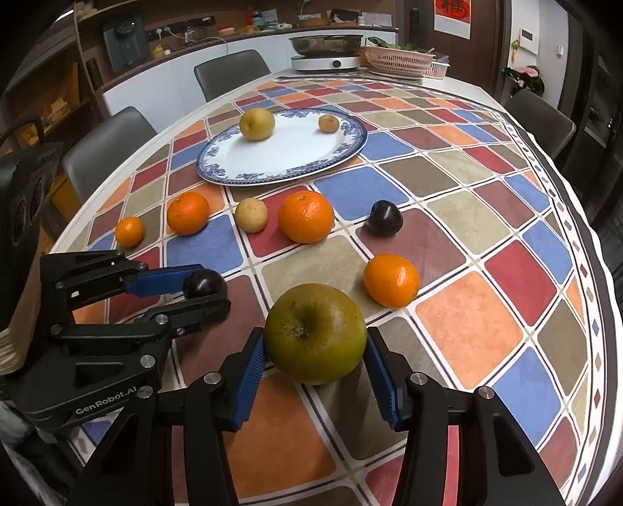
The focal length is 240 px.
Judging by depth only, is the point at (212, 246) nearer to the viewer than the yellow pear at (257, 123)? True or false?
true
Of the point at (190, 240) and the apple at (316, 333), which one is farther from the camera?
the point at (190, 240)
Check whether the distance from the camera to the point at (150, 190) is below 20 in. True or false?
true
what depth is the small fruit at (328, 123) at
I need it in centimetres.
around 26.9 cm
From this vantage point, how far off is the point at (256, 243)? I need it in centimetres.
around 18.4 cm
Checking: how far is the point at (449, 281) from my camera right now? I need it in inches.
around 5.9 in
